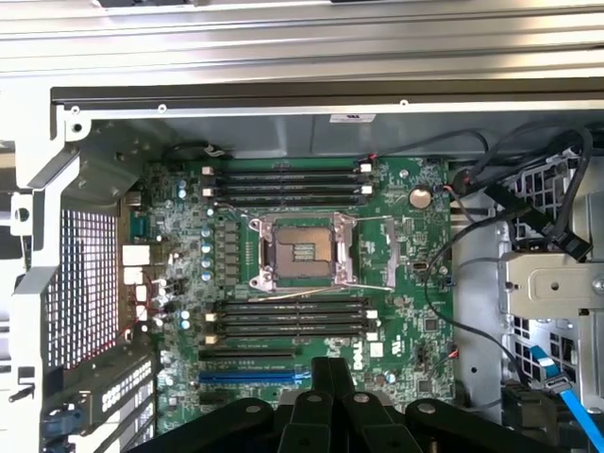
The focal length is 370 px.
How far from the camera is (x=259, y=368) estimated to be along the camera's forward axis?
35.5 centimetres

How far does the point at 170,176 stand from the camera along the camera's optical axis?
36.2 cm

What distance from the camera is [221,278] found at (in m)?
0.36

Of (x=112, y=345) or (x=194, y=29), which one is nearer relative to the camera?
(x=112, y=345)

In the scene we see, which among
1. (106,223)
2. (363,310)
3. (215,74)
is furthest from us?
(215,74)

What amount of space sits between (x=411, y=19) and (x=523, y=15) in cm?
11.3

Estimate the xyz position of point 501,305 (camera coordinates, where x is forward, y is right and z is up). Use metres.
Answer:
(0.291, 0.158, -0.059)

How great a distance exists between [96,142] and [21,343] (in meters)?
0.13

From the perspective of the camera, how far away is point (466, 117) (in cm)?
23.1

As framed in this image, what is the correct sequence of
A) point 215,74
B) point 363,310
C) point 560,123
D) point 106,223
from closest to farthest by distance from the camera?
point 560,123 < point 106,223 < point 363,310 < point 215,74

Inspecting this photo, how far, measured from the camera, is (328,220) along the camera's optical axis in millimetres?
359

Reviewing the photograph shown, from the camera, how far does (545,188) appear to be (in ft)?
1.03

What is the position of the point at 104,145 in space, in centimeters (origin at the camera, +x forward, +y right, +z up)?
(25.2, -13.5, 5.8)

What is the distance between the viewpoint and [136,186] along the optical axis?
343 millimetres

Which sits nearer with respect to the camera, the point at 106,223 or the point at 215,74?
the point at 106,223

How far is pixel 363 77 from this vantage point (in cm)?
37.3

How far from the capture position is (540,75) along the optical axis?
14.54 inches

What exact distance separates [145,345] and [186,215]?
0.13 meters

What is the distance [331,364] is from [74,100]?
0.20 metres

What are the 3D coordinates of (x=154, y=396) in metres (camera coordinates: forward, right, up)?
(0.350, -0.139, -0.158)

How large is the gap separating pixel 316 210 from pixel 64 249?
0.689 feet

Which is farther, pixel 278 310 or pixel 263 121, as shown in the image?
pixel 278 310

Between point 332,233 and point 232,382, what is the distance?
0.17m
